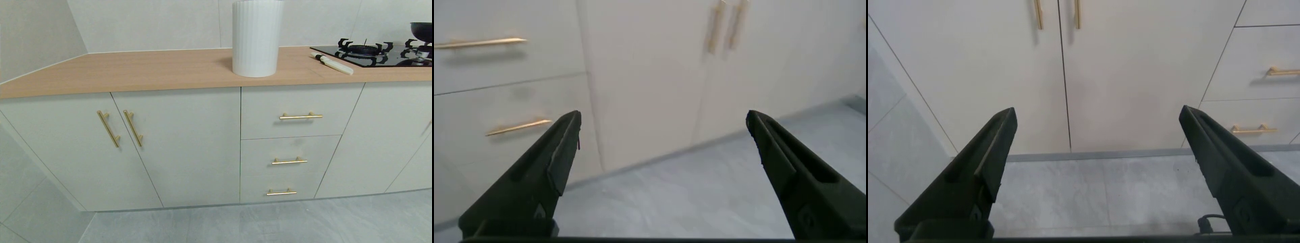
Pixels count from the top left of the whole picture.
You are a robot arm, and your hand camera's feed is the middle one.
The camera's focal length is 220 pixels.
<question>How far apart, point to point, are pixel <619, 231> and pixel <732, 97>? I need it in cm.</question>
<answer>69.7 centimetres.</answer>
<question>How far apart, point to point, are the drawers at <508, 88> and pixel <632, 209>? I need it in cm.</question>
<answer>61.7 centimetres.</answer>
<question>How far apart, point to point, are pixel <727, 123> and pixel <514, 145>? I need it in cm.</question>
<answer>87.7 centimetres.</answer>
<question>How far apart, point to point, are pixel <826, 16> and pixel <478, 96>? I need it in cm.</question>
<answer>119.7 centimetres.</answer>
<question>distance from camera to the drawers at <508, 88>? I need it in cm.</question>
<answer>52.6 centimetres.</answer>
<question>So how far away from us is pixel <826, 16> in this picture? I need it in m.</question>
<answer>0.848 metres.</answer>
